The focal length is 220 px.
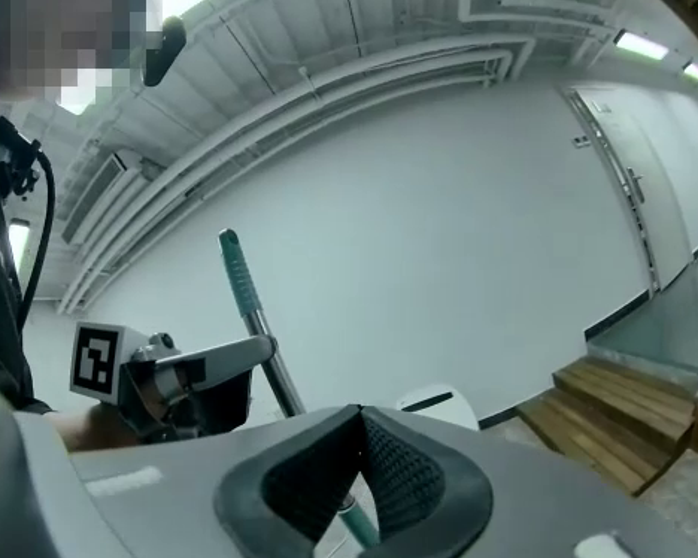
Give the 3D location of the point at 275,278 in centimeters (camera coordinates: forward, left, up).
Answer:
(160.2, 53.6, 0.8)

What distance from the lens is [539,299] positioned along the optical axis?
47.74 inches

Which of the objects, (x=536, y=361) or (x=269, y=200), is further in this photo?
(x=269, y=200)

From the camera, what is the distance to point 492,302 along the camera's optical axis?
1285 millimetres

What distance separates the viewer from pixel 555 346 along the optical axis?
1156mm

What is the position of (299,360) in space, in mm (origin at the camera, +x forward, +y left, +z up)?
(1520, 358, -571)

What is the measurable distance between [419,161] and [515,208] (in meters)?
0.737

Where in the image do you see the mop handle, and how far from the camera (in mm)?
(242, 288), 218 mm

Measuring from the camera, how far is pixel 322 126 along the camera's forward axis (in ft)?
4.850

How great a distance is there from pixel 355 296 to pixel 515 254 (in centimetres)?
110.8

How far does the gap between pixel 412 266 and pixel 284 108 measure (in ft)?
4.491

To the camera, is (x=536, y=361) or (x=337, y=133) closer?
(x=536, y=361)

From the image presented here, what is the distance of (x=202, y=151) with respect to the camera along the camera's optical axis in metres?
1.284

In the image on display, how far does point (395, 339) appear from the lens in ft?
4.586

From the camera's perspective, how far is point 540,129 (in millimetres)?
1257

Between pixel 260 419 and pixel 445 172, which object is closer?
pixel 260 419

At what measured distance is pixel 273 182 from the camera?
5.492 ft

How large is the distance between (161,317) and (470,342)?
2.672 m
